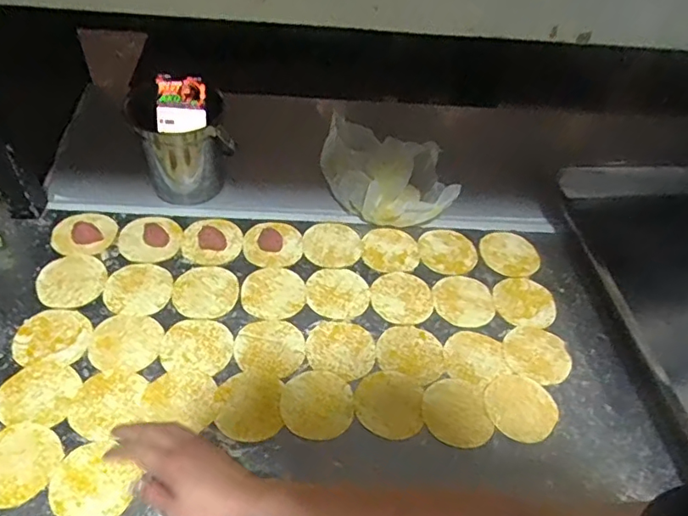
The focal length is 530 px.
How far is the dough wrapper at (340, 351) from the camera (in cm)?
65.0
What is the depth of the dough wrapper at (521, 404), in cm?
61.7
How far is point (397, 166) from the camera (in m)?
0.745
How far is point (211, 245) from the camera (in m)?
0.726
